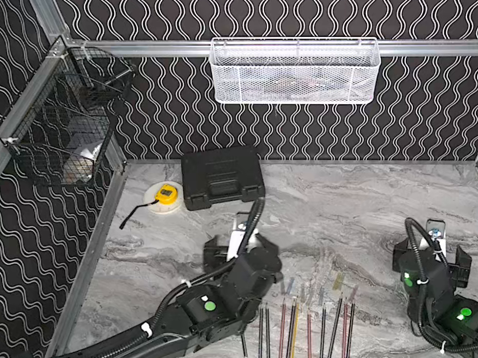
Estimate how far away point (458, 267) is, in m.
0.690
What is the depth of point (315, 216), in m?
1.088
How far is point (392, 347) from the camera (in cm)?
86.7
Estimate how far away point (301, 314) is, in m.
0.912
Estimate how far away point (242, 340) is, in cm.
87.1
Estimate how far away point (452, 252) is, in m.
1.021
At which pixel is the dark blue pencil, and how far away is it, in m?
(290, 334), 0.879 m
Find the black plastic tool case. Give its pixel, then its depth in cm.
(209, 176), 111.8 cm
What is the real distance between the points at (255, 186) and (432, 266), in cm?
59.9
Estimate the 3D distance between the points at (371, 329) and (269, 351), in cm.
24.2
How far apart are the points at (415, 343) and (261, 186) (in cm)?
56.8
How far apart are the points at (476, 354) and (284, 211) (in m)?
0.648
